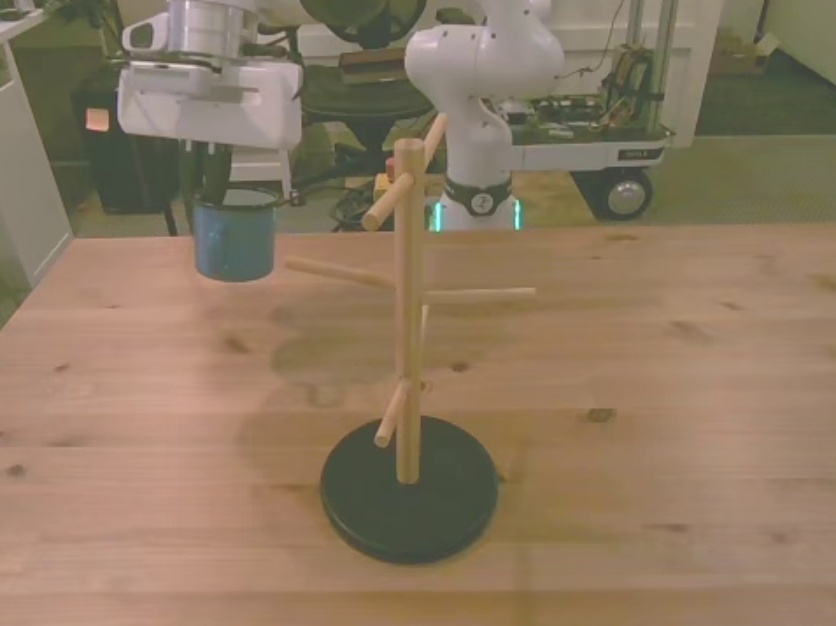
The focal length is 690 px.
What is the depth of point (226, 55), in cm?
64.7
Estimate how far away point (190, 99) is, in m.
0.675
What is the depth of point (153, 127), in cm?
69.7
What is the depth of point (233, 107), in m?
0.657
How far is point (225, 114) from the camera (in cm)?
66.2
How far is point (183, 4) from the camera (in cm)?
63.4
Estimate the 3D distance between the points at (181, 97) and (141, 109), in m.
0.051
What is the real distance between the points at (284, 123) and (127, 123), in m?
0.184
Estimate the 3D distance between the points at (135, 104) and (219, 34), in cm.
12.7
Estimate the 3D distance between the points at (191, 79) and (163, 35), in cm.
4.6
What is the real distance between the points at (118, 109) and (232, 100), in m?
0.137
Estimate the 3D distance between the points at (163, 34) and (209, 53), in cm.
5.1
